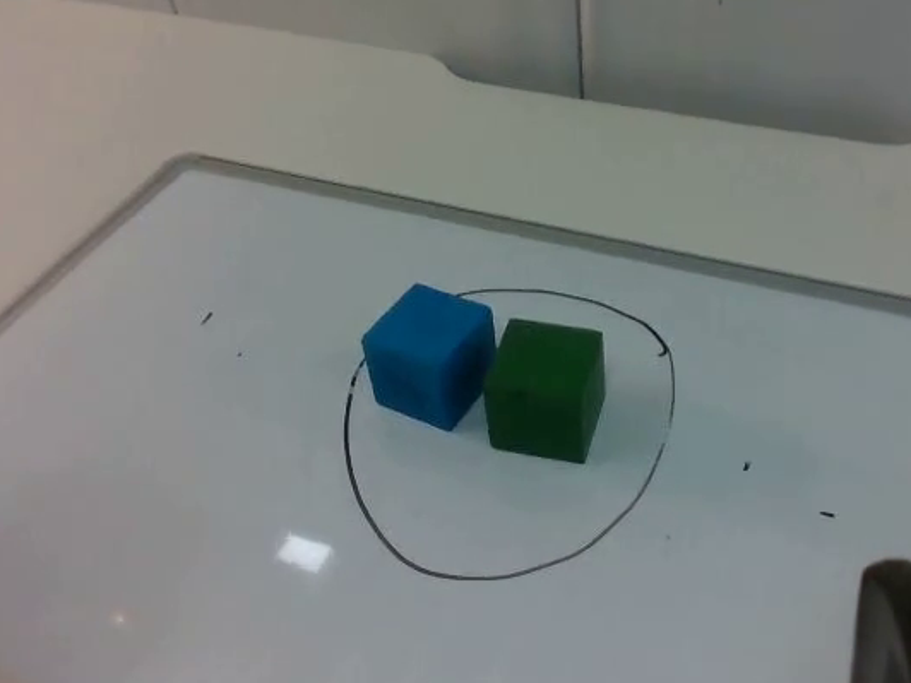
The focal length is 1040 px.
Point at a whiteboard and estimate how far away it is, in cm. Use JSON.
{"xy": [197, 577], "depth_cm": 48.8}
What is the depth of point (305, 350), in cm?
59.9
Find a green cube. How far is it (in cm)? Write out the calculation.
Position in the image: (547, 379)
Opposite edges: (533, 453), (555, 325)
Size in the image = √((555 − 533)² + (453 − 325)²) = 130 px
Real size ≈ 6.6 cm
Distance from the camera = focal length × real size ÷ size in the image = 1040 × 6.6 ÷ 130 = 52.8 cm
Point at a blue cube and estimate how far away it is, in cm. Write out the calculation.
Position in the image: (428, 350)
Opposite edges: (405, 412), (447, 293)
Size in the image = √((447 − 405)² + (412 − 293)²) = 126 px
Real size ≈ 6.7 cm
Distance from the camera = focal length × real size ÷ size in the image = 1040 × 6.7 ÷ 126 = 55.3 cm
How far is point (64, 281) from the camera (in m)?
0.662
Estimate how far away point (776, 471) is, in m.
0.513
